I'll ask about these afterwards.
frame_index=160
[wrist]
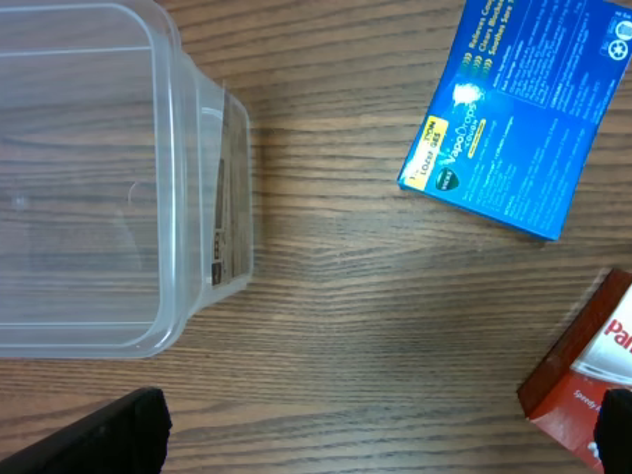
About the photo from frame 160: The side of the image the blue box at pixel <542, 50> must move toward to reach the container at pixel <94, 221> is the left.
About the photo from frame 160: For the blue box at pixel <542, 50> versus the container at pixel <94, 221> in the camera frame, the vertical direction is up.
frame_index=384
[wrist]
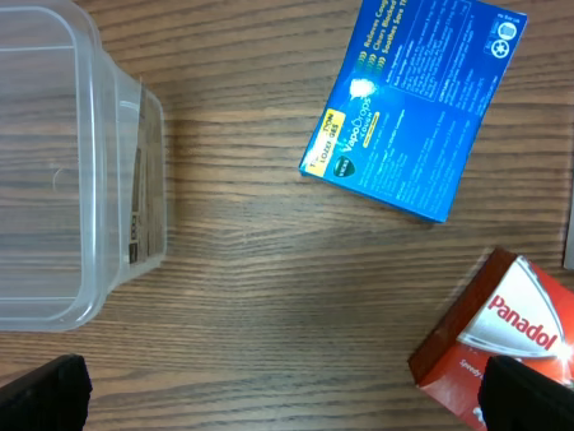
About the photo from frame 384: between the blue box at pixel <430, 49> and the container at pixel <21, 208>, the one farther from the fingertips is the container.
